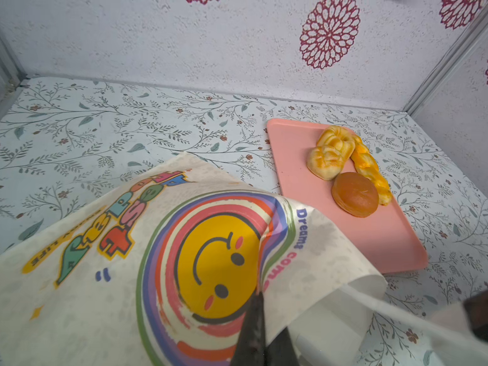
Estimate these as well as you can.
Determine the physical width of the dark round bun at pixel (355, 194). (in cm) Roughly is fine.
10
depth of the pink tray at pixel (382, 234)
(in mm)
423
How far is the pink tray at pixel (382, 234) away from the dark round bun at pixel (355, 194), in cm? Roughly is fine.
9
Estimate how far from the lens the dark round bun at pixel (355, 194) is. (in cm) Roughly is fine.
42
